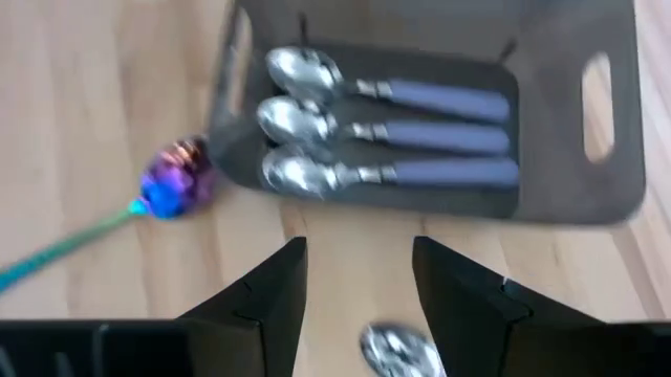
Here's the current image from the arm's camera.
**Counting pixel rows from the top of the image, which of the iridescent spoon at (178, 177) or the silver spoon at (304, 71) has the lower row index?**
the silver spoon

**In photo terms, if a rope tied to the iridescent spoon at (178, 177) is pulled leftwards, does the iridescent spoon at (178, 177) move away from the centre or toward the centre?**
away from the centre

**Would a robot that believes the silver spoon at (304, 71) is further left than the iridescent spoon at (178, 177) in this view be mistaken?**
yes

